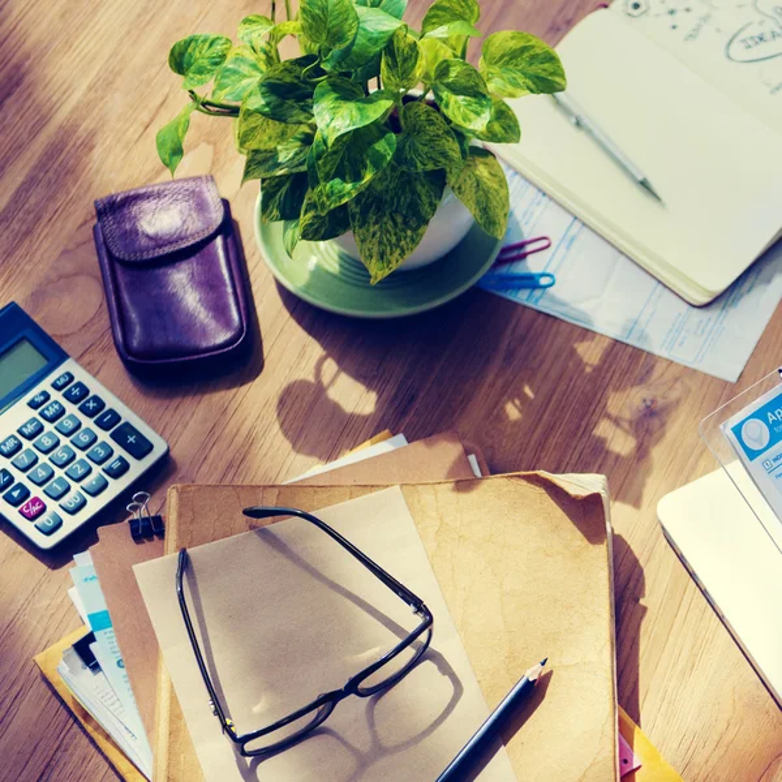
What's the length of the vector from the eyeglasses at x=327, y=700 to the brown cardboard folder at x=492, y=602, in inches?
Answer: 4.3 in.
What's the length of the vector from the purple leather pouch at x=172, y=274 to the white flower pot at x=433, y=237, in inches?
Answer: 7.0 in.
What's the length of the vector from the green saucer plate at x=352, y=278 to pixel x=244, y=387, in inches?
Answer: 4.0 in.
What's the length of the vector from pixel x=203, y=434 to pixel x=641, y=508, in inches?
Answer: 11.2 in.
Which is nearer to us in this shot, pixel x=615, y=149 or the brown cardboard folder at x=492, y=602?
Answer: The brown cardboard folder at x=492, y=602.
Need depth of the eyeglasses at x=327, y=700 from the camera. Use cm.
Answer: 69.9 cm.
